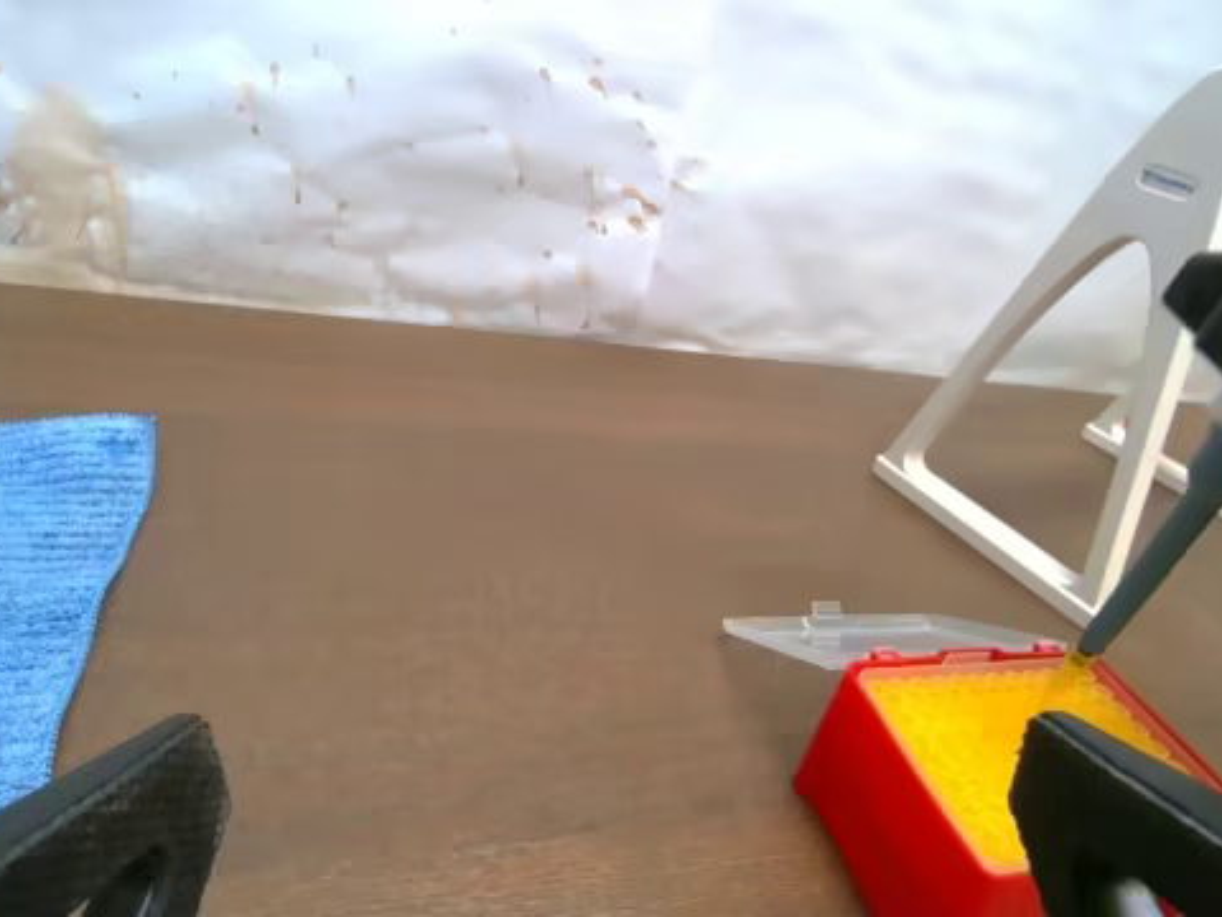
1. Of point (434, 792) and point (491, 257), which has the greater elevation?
point (491, 257)
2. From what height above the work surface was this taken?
9.6 inches
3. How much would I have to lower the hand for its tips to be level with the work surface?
6.6 inches
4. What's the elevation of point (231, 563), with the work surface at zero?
0.0 inches
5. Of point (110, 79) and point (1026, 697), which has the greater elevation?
point (110, 79)
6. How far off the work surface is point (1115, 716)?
2.3 inches
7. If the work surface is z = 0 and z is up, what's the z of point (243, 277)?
0.7 inches
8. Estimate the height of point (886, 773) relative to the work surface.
1.9 inches
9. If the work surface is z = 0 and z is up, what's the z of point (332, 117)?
5.0 inches
